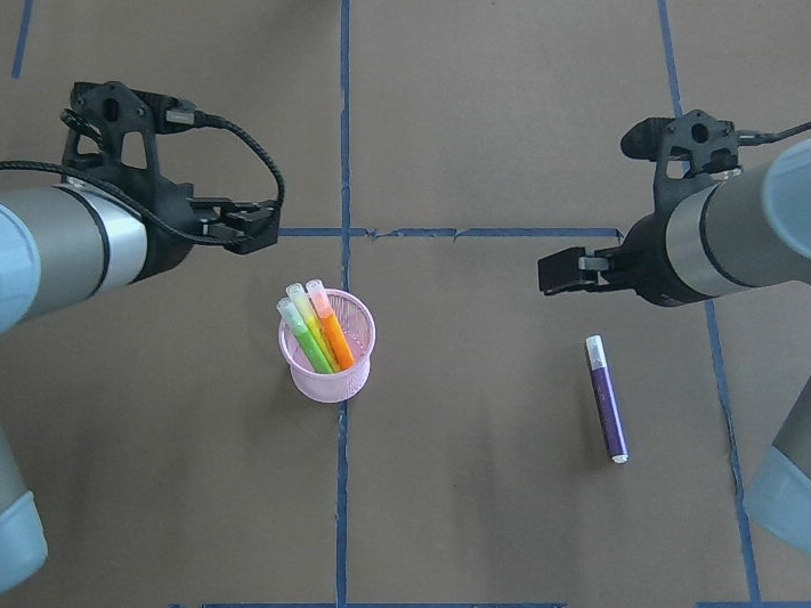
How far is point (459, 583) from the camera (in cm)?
76.4
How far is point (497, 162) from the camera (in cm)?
93.3
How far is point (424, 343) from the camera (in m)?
0.854
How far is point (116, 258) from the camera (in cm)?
49.2
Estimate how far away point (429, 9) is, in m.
1.014
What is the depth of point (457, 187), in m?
0.924
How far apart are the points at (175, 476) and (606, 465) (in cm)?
43.4
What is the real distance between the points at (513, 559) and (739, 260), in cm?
39.6
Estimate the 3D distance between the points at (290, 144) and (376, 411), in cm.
33.8
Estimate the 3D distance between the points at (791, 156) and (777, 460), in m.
0.187
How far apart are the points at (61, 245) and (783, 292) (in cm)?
76.1
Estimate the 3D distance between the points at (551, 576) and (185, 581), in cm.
35.2
